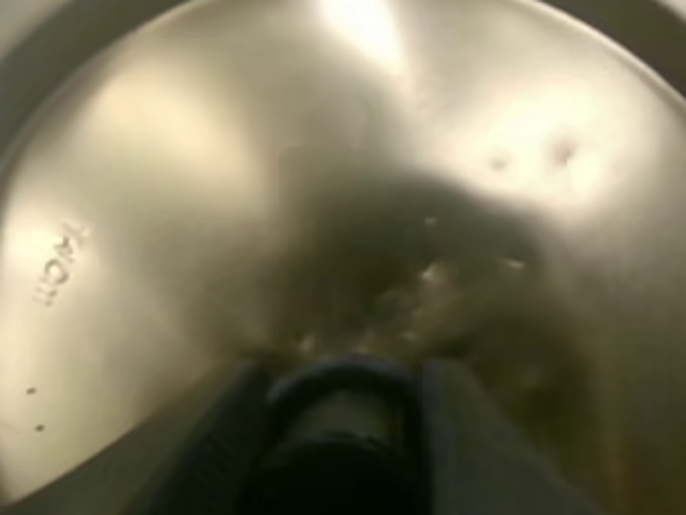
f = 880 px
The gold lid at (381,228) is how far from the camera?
About 14.9 centimeters.

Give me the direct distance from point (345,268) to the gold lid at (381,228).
Best guess: 0.9 centimeters.

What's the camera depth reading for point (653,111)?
14.3 centimeters or so.

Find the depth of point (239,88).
Close to 14.9 centimeters.

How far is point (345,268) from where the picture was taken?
Estimated at 15.0 centimeters.

